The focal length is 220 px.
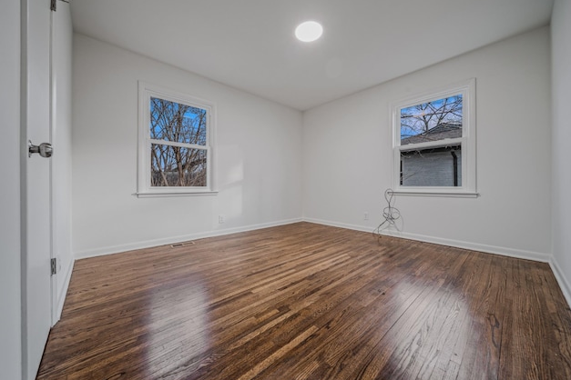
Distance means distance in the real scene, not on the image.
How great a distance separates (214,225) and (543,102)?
178 inches

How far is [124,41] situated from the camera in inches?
107

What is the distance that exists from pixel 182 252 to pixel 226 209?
120 centimetres

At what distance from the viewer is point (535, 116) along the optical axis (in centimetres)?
256

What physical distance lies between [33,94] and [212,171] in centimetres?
272

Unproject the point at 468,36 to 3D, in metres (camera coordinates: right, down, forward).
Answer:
(2.17, -1.82, 2.67)

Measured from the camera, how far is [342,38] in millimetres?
2691

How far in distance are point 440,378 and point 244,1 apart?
123 inches

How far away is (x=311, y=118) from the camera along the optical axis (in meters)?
5.06

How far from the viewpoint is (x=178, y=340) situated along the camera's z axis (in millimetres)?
1223

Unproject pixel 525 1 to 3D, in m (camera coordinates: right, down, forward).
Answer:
(2.31, -1.82, 2.18)

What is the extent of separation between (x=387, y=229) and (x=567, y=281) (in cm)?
210

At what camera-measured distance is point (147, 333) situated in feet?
4.21

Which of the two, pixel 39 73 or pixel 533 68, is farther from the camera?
pixel 533 68

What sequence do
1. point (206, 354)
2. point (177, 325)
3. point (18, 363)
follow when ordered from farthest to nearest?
point (177, 325), point (206, 354), point (18, 363)

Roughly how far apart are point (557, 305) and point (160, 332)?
2683 mm

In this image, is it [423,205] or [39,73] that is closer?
[39,73]

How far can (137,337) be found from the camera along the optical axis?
1.24 metres

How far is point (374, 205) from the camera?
3.95 metres

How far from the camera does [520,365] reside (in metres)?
1.08

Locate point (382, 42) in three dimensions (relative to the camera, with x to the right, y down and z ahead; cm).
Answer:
(120, -182, 276)

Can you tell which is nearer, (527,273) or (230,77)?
(527,273)

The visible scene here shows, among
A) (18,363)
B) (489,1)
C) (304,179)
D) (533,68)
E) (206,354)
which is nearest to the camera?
(18,363)
